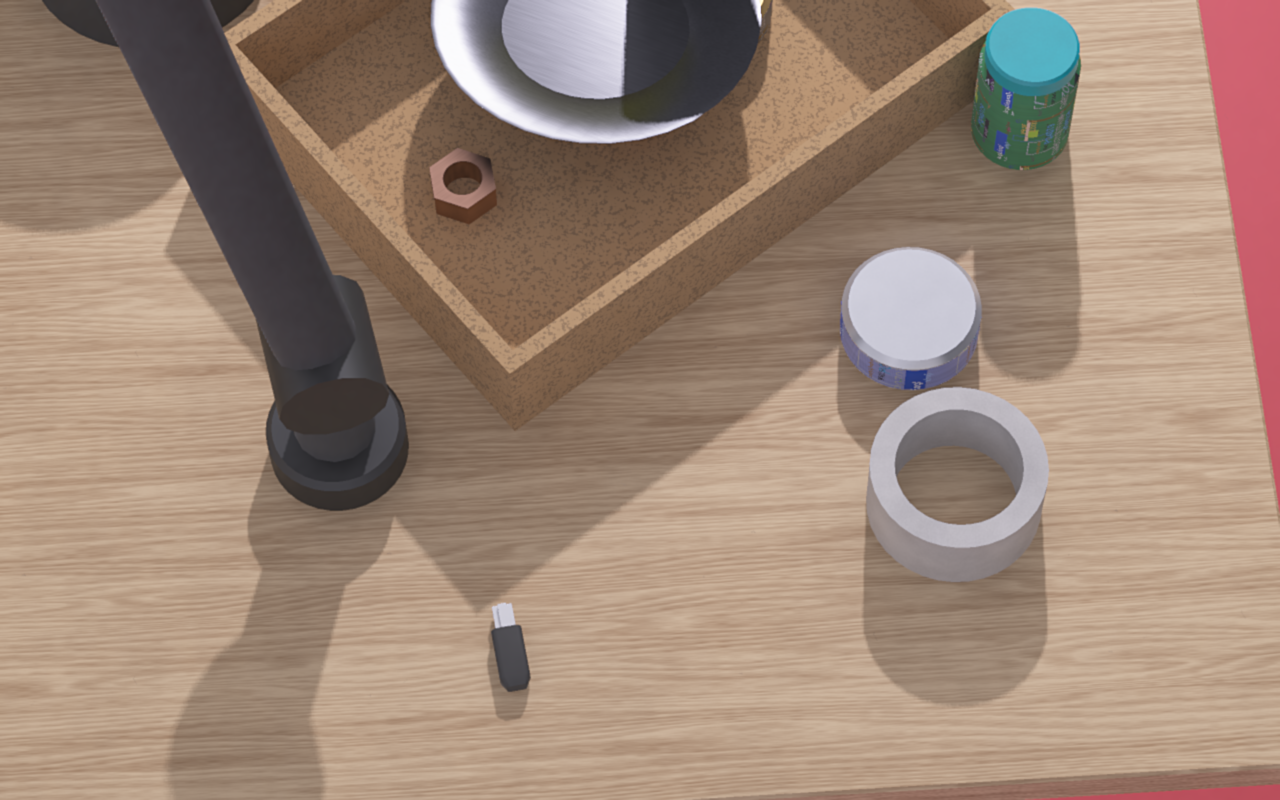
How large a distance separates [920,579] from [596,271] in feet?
0.935

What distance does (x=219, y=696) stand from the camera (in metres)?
2.085

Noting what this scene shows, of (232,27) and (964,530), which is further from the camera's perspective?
(232,27)

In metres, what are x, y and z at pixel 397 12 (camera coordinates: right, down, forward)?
(-0.156, -0.250, 2.300)

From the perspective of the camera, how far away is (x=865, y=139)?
219.7cm

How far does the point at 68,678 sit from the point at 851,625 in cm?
46.1

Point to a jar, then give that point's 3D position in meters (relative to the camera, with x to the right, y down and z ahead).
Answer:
(1026, 89), at (0.234, -0.188, 2.159)

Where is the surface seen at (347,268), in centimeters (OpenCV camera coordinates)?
(-18.2, -8.2, 221.7)

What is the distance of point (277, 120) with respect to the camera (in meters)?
2.184

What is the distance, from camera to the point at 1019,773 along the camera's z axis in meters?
2.057

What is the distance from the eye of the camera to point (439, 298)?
2.124 metres

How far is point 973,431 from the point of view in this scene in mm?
2134

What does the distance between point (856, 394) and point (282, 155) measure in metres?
0.389

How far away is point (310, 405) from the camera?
2024mm

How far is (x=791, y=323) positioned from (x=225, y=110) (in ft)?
1.745

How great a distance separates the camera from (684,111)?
2.187 metres

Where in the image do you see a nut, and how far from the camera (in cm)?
[463, 169], 223.3 cm

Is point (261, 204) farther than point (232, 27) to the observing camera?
No

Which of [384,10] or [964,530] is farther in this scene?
[384,10]
